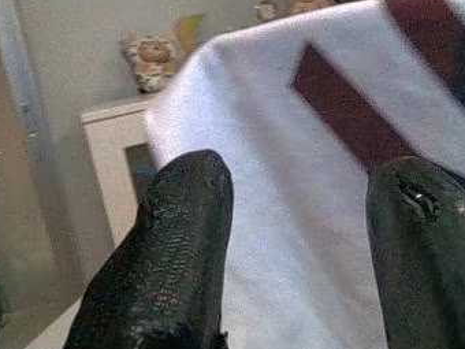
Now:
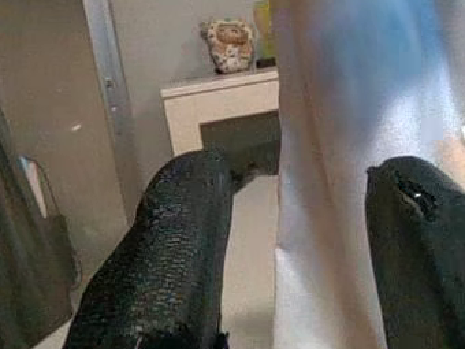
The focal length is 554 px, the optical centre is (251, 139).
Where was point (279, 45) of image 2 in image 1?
moved
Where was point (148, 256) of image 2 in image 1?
on the gripper
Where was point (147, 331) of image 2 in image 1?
on the gripper
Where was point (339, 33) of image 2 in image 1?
moved
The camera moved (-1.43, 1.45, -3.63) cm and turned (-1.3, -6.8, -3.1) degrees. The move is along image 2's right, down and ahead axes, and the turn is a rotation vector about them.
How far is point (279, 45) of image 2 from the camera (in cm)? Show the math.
Match in image 1: it moved, so can't triangulate
Estimated depth ≈ 25.3 cm
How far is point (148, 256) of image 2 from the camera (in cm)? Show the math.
Match in image 1: it moves with the camera, so can't triangulate
Estimated depth ≈ 6.7 cm
